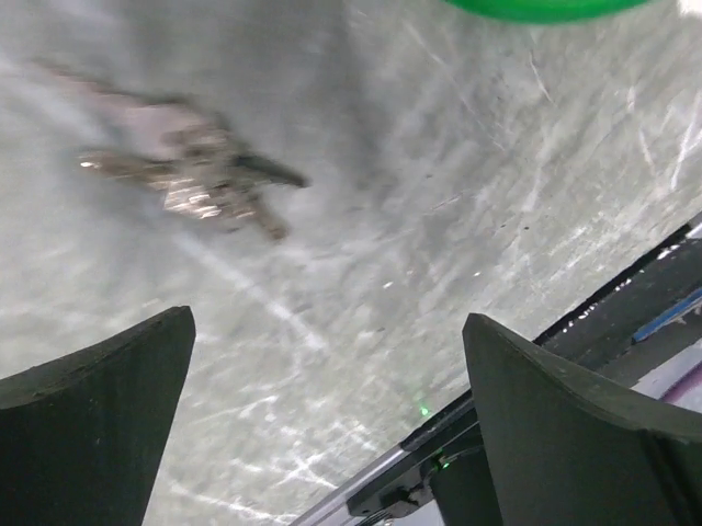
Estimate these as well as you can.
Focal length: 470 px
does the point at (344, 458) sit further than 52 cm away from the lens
no

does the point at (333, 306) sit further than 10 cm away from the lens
yes

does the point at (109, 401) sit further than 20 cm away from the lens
no

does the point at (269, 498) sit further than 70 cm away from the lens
no

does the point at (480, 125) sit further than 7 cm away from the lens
yes

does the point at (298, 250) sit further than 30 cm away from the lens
no

